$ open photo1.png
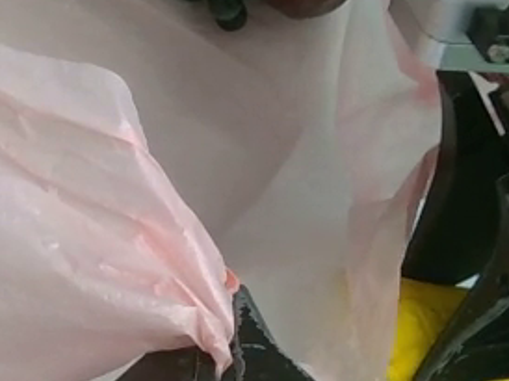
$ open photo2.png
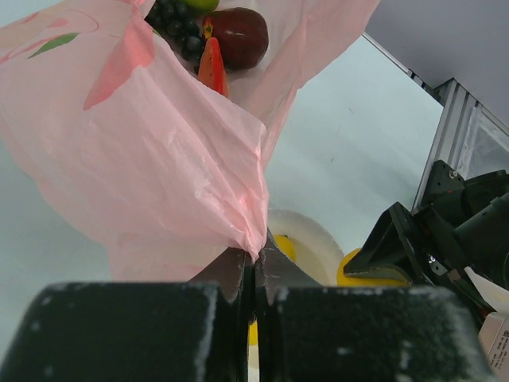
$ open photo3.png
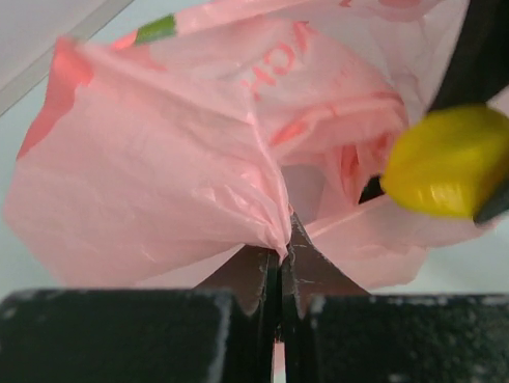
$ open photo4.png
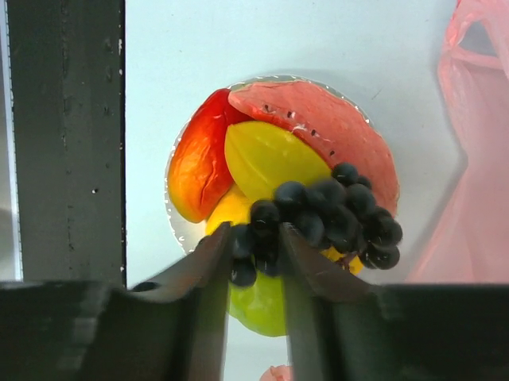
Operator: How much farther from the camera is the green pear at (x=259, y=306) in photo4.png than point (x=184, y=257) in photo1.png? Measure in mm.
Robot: 68 mm.
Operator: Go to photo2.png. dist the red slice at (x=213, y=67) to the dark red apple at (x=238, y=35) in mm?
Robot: 66 mm.
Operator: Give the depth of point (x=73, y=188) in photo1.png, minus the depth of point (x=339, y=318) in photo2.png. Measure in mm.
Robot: 91 mm.
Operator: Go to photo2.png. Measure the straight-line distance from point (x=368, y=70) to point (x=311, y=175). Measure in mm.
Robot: 253 mm.
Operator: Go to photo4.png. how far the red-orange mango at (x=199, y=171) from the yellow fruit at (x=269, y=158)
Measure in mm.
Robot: 63 mm.
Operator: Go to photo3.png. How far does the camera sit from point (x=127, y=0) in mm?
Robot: 491 mm.
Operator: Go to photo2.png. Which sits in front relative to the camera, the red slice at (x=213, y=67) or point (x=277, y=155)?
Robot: The red slice at (x=213, y=67).
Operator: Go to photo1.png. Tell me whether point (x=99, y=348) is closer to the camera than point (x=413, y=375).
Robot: Yep.
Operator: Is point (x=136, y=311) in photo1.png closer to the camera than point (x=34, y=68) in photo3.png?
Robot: Yep.
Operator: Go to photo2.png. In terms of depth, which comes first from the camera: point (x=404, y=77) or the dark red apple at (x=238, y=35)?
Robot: The dark red apple at (x=238, y=35).
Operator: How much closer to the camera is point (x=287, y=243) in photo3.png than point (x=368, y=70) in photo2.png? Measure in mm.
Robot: 444 mm.
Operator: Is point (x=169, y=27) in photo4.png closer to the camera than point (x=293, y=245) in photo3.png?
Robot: Nope.
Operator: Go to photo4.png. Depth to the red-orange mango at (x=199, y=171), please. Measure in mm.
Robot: 244 mm.
